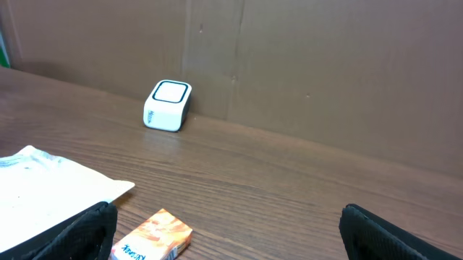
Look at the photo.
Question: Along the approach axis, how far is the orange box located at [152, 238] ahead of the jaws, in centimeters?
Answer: 11.1

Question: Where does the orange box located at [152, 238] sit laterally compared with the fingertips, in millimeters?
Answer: 85 left

